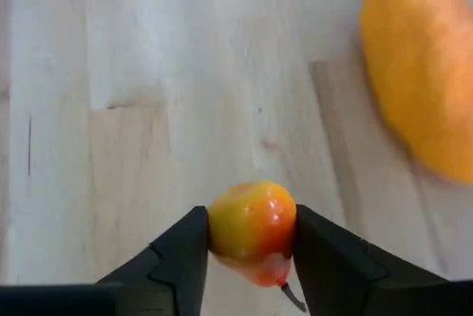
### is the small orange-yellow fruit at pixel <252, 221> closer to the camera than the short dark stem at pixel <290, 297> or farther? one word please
closer

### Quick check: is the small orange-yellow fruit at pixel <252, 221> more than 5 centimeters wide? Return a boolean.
false

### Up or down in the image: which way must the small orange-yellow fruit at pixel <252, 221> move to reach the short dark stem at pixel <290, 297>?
down

